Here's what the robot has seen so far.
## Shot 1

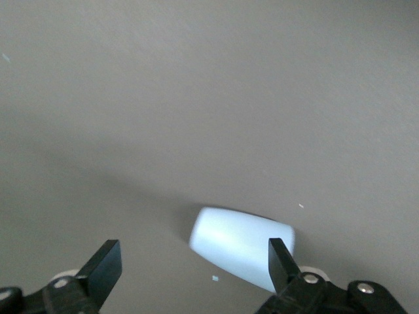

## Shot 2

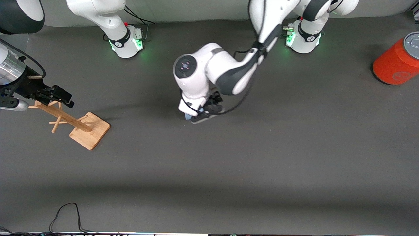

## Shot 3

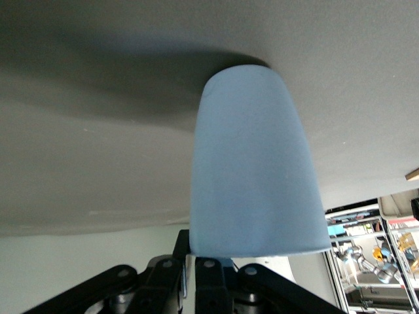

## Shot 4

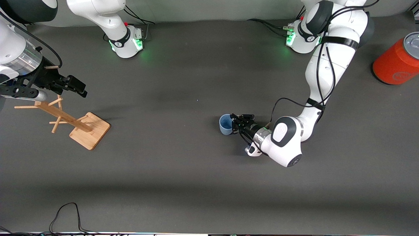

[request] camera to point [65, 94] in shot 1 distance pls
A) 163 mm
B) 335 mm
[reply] B
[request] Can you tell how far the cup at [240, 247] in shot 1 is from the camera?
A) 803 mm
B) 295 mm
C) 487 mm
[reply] B
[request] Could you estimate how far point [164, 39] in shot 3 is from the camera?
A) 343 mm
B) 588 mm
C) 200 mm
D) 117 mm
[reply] D
